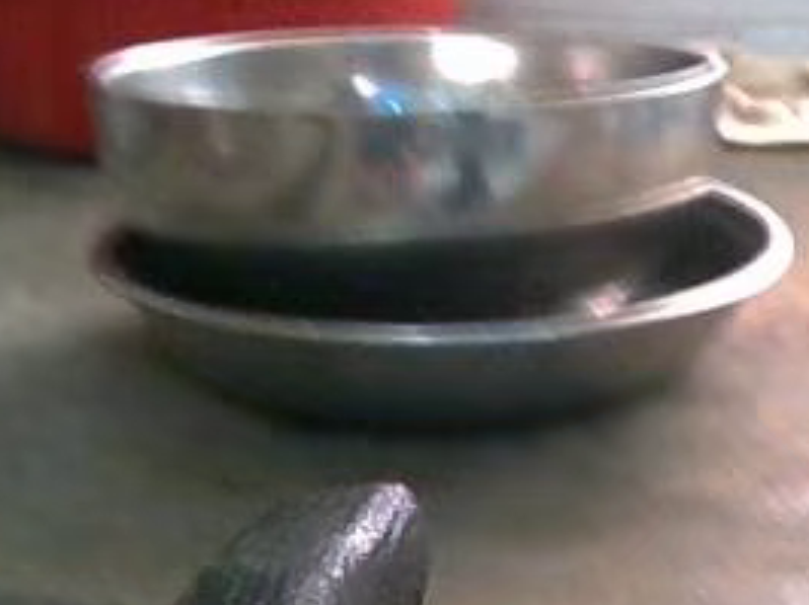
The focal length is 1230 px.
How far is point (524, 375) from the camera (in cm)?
23.9
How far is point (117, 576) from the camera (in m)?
0.209
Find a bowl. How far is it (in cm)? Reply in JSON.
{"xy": [342, 144], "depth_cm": 23.0}
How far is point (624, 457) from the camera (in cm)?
25.1
